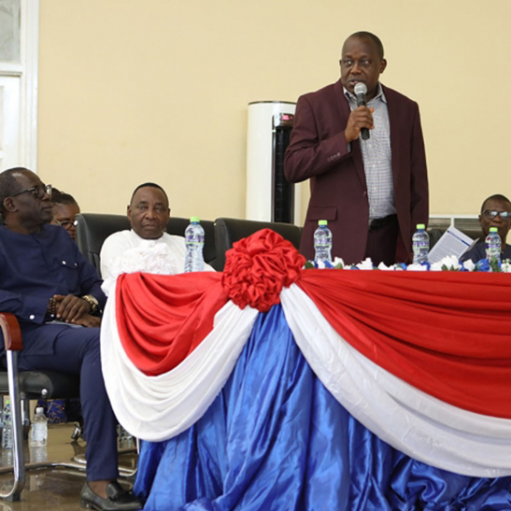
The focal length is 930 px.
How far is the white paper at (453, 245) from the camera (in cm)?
311.5
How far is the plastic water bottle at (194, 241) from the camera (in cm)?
298.6
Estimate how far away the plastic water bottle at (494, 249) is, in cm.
368.6
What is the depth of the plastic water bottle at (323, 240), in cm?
290.8
